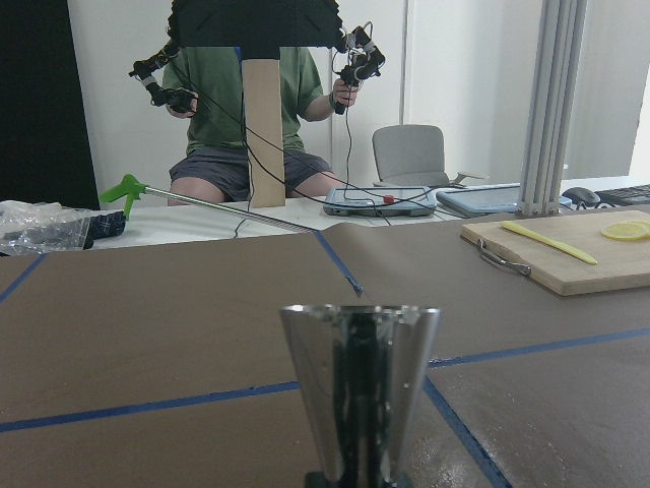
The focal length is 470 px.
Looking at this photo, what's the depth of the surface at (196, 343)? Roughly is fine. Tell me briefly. Seen from the camera, the surface at (196, 343) lies at a depth of 0.44 m.
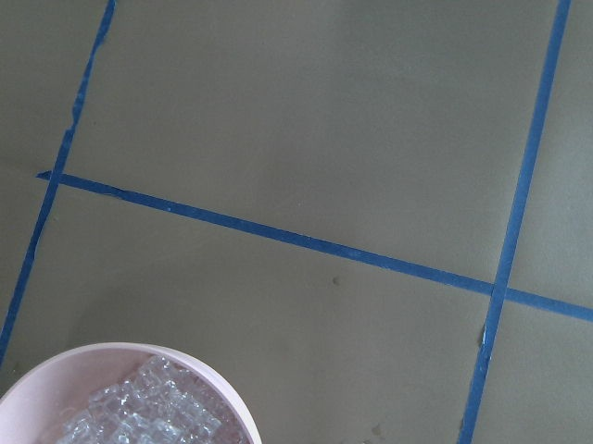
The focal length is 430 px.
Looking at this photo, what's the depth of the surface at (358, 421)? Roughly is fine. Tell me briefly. Seen from the camera, the surface at (358, 421) lies at a depth of 0.35 m.
